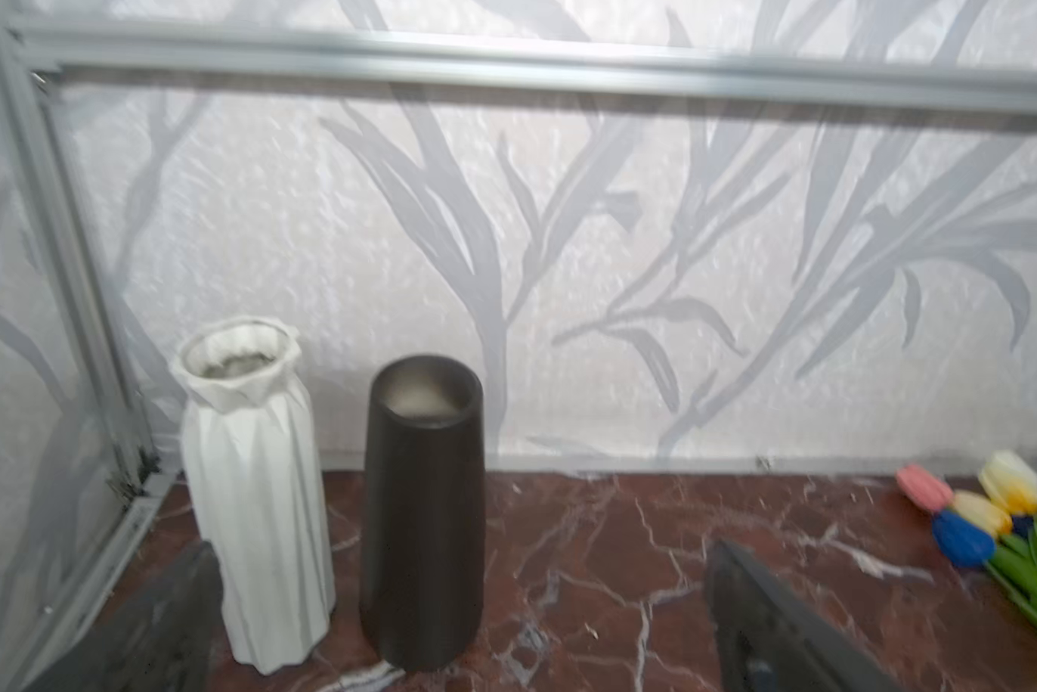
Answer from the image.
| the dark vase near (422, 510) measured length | 225 mm. |
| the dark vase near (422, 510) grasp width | 86 mm. |
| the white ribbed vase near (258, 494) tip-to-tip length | 248 mm. |
